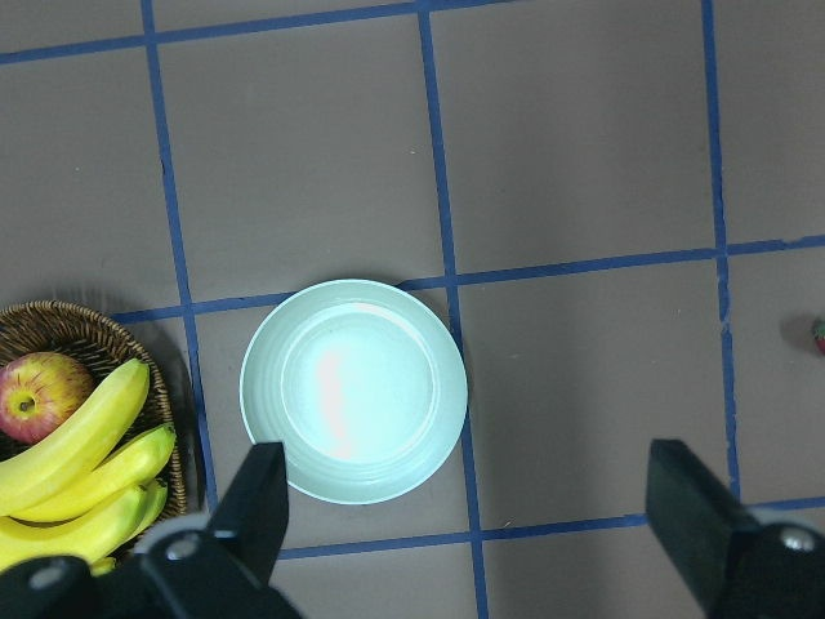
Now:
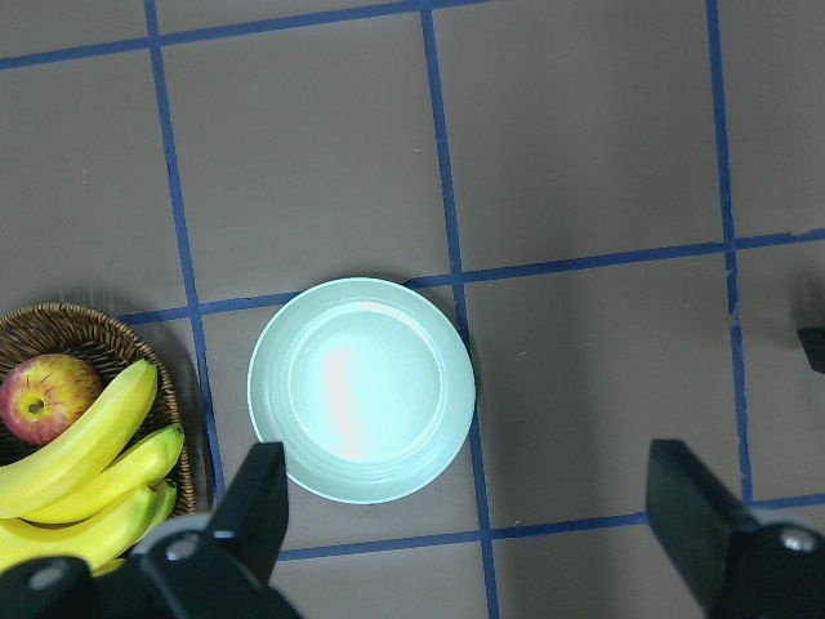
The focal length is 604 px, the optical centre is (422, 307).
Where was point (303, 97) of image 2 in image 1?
[299, 97]
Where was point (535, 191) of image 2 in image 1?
[529, 195]
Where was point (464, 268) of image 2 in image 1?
[458, 271]
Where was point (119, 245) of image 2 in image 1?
[112, 243]
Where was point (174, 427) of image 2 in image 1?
[166, 426]
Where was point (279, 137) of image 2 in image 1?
[274, 137]
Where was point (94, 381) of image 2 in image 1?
[86, 379]
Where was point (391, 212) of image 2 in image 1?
[385, 213]
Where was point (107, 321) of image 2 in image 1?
[99, 320]
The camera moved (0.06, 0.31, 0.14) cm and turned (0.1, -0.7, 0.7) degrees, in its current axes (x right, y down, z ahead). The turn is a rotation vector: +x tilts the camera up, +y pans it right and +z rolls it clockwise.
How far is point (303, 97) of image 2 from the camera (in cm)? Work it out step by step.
In image 1: (299, 97)
Lens distortion: small
Corrected for the turn = (299, 97) rotated by (-0.1, 0.7, -0.7) degrees = (304, 100)
Parallax in y = 100 − 97 = 3 px, too small to triangulate
Estimated depth ≈ 51.9 cm
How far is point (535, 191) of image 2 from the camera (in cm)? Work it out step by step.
In image 1: (529, 195)
Lens distortion: small
Corrected for the turn = (529, 195) rotated by (-0.1, 0.7, -0.7) degrees = (535, 194)
Parallax in y = 194 − 191 = 3 px, too small to triangulate
Estimated depth ≈ 52.2 cm
